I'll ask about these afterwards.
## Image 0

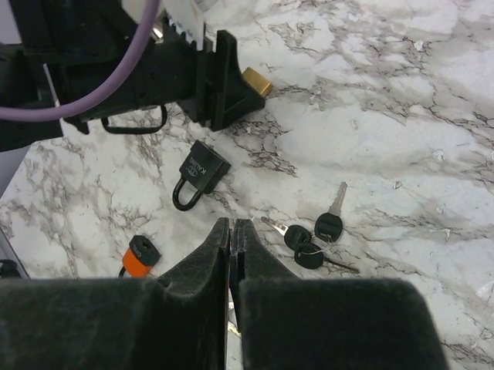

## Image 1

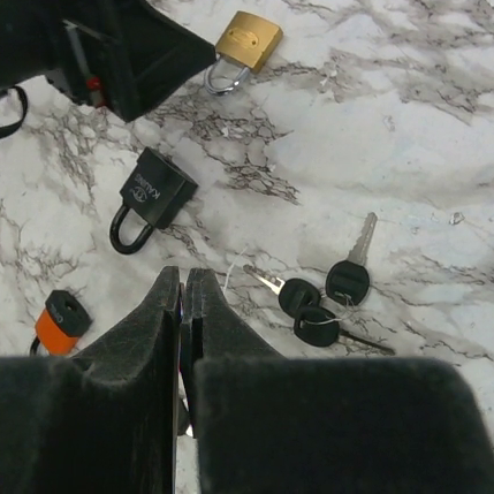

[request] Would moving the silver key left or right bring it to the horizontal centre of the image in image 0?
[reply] left
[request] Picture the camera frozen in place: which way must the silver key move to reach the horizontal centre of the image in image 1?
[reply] left
